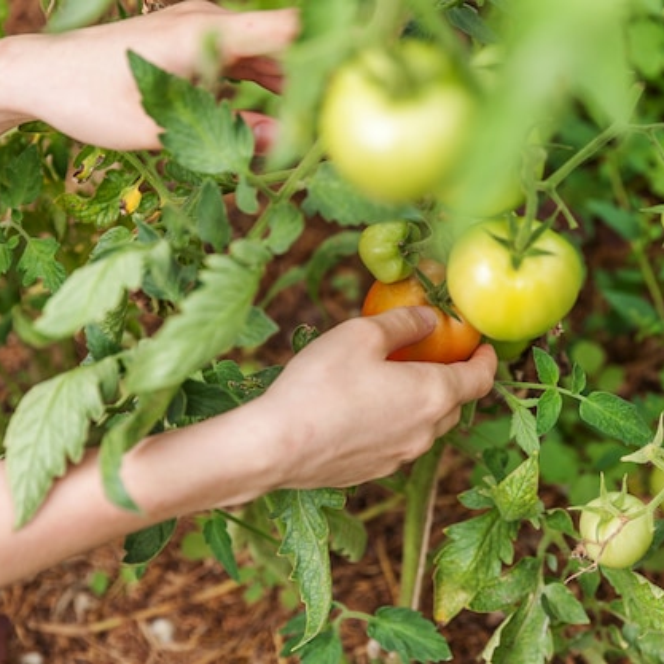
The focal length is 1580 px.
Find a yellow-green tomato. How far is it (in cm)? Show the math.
Position in the image: (395, 120)
Edge pixels: (365, 193), (429, 43)
Size in pixels = sqrt((429 - 365)^2 + (193 - 43)^2) = 163 px
Real size ≈ 5.7 cm
Distance = focal length * real size / size in pixels = 1580 * 5.7 / 163 = 55.3 cm
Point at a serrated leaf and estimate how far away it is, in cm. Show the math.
Position in the image: (53, 432)
Edge pixels: (15, 523), (104, 360)
Size in pixels = sqrt((104 - 15)^2 + (523 - 360)^2) = 186 px
Real size ≈ 8.1 cm
Distance = focal length * real size / size in pixels = 1580 * 8.1 / 186 = 68.8 cm
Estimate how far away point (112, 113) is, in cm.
77.8
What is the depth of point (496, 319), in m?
0.74
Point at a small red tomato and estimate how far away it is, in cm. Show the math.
Position in the image: (446, 325)
Edge pixels: (374, 282), (465, 359)
Size in pixels = sqrt((465 - 374)^2 + (359 - 282)^2) = 119 px
Real size ≈ 6.4 cm
Distance = focal length * real size / size in pixels = 1580 * 6.4 / 119 = 85.0 cm
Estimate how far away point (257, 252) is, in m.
0.68
